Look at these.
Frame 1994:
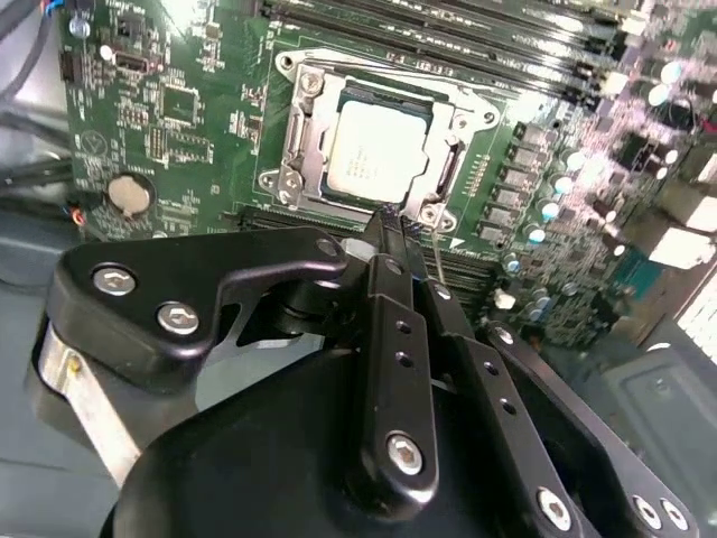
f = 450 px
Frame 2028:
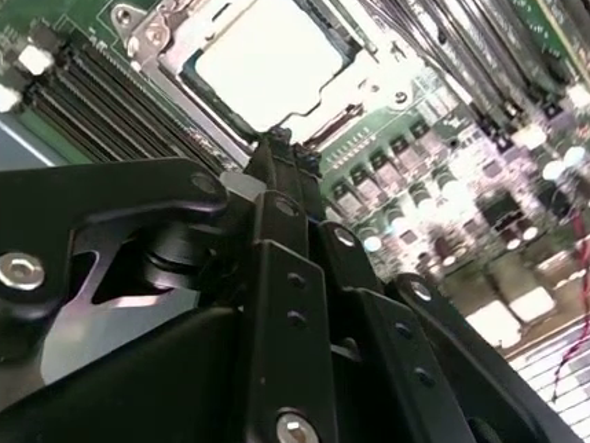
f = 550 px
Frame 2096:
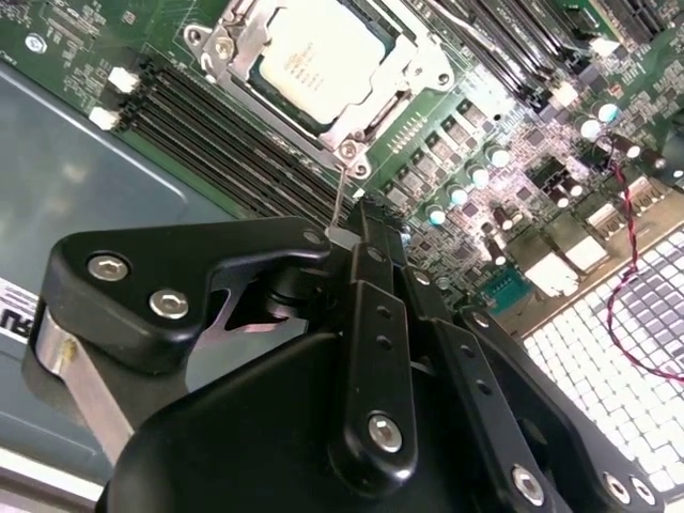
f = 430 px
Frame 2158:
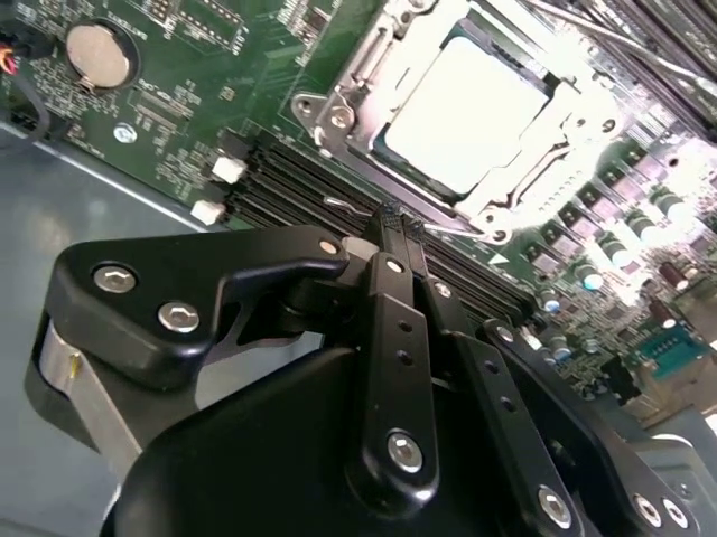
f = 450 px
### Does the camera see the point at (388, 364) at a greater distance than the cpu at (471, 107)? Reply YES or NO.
NO

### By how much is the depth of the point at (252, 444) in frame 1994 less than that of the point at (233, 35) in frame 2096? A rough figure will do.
11 cm

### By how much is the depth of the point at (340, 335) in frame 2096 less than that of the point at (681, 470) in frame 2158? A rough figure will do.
9 cm

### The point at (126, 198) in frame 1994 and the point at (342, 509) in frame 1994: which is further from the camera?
the point at (126, 198) in frame 1994

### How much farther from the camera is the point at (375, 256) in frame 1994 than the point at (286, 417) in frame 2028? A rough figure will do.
6 cm

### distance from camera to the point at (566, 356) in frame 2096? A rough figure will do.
approximately 20 cm

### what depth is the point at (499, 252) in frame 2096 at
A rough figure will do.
approximately 23 cm

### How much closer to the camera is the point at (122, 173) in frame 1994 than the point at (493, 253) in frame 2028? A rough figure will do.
5 cm

